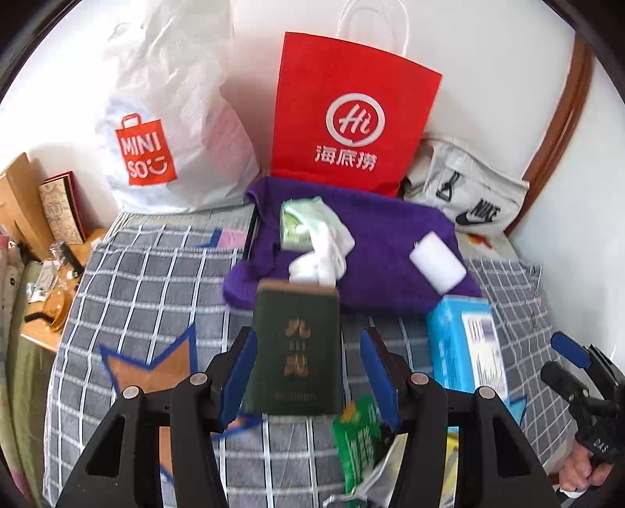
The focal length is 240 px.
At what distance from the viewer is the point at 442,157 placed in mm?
347

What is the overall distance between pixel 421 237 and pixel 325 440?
1.149ft

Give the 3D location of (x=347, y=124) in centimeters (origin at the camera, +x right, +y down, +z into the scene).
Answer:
(5.5, -20.8, 29.2)

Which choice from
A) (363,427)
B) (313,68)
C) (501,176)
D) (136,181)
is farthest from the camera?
(501,176)

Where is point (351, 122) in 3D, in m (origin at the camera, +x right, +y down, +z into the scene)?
(0.061, -0.211, 0.290)

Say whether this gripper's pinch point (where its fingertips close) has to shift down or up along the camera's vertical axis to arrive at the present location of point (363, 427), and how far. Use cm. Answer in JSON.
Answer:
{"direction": "down", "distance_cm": 11.1}

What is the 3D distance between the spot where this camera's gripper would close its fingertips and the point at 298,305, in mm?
80

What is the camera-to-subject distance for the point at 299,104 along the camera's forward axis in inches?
10.55

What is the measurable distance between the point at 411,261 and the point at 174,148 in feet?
1.187

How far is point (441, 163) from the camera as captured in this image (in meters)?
0.355

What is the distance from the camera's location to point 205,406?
0.212ft

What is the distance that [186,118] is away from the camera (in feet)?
0.637

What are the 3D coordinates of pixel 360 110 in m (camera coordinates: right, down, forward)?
(0.071, -0.224, 0.273)

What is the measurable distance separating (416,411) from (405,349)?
0.736 feet

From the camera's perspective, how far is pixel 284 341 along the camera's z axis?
7.43 inches

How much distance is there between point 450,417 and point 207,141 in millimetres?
310

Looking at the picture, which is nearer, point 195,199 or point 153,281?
point 153,281

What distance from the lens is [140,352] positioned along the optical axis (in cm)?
20.4

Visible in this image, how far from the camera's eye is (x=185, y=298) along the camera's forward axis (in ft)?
0.841

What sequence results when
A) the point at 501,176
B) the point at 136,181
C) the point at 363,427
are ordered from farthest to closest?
the point at 501,176
the point at 136,181
the point at 363,427

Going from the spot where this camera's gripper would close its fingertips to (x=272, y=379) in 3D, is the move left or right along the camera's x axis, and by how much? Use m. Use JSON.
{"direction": "left", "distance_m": 0.027}

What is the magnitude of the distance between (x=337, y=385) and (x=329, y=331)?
47mm

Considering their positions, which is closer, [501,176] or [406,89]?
[406,89]

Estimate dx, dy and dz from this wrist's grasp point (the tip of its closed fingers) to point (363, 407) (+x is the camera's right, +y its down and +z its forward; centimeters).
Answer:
(5.1, 9.2, 6.3)

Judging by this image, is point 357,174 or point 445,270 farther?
point 357,174

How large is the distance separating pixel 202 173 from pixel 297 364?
0.252m

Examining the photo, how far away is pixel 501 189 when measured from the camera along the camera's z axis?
0.365 meters
